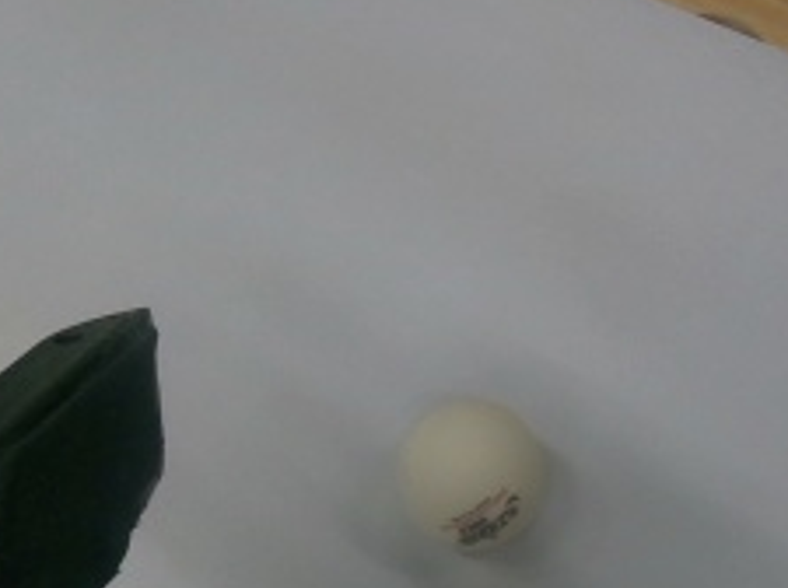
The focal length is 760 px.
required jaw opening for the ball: 38mm
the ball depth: 189mm
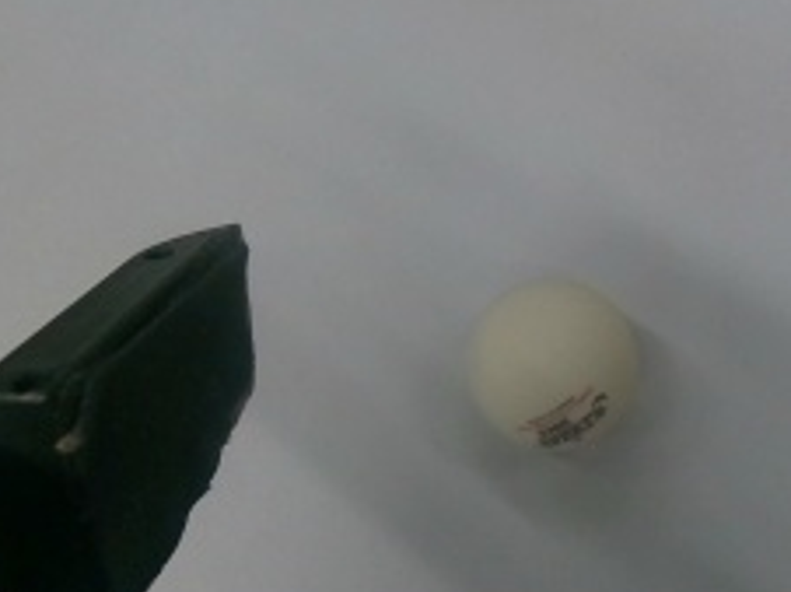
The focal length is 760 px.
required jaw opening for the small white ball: 38mm
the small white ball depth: 165mm
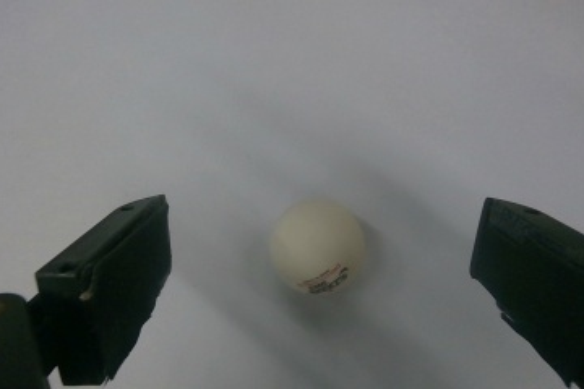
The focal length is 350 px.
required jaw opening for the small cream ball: 38mm
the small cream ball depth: 134mm
